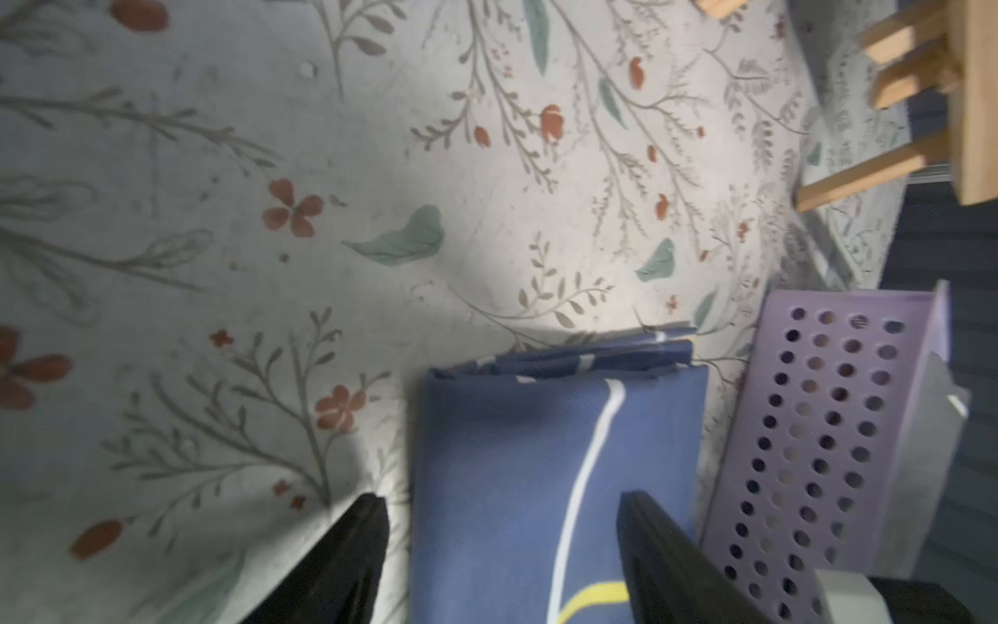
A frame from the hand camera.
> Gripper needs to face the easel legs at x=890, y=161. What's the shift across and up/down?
right by 25.0 centimeters, then up by 6.8 centimeters
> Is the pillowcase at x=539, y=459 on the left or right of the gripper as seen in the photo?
right
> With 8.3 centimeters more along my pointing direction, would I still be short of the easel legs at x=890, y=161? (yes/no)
yes
